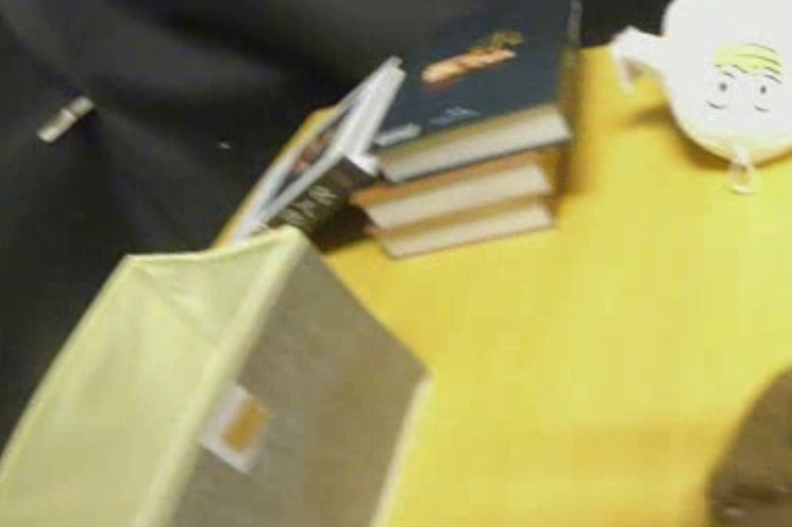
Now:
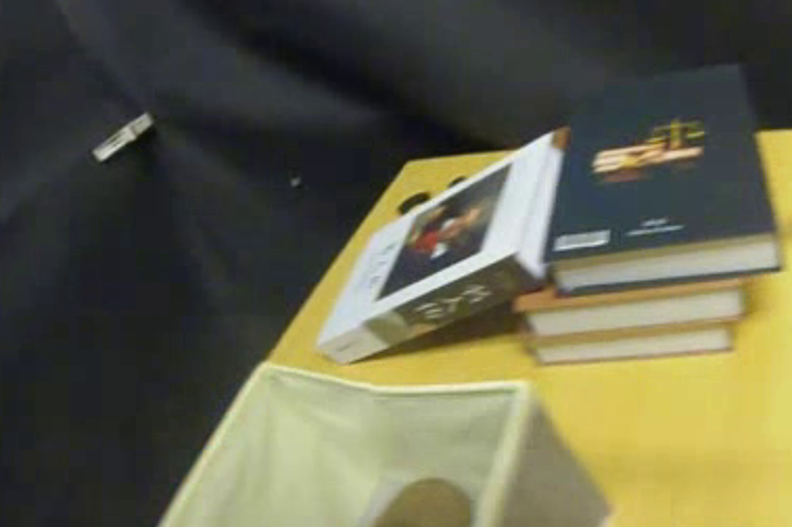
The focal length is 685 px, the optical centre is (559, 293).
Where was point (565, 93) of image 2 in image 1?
[426, 28]
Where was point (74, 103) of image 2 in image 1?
[18, 93]
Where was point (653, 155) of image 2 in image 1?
[474, 62]
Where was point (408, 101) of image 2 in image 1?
[310, 59]
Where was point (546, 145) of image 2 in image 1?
[392, 67]
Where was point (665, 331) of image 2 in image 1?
[486, 212]
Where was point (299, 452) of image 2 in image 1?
[163, 332]
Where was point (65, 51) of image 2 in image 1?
[8, 48]
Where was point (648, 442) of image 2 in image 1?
[473, 317]
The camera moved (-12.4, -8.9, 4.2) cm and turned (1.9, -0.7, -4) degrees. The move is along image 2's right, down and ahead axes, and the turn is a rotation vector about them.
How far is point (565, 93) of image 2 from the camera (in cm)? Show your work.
In image 1: (426, 28)
Lens distortion: too large to triangulate
Depth by eye ≈ 81.2 cm
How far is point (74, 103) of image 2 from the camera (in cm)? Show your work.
In image 1: (18, 93)
Lens distortion: too large to triangulate
Depth by eye ≈ 83.3 cm
